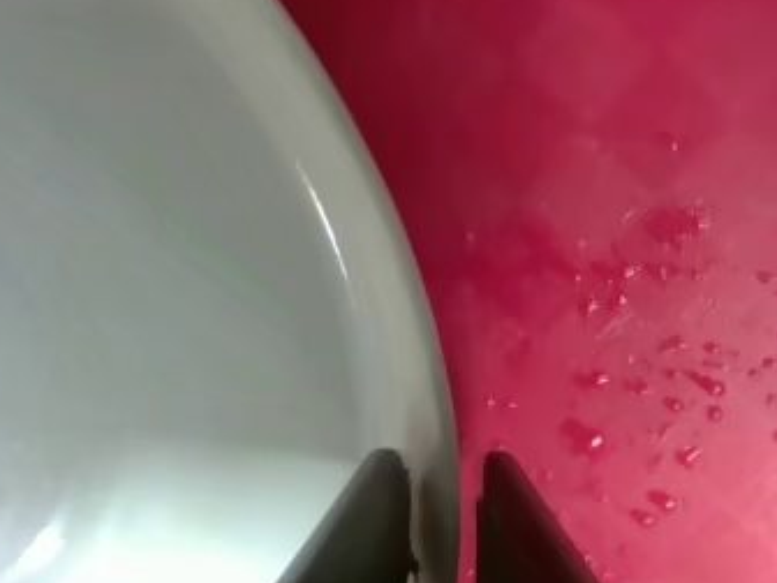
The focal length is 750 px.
the white plate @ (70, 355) along-axis offset from the gripper tips (millimeters): 15
the white plate lateral side vs the fingertips: left
the white plate vert. offset from the tool axis, wrist cam (millimeters; count up as positive): +9
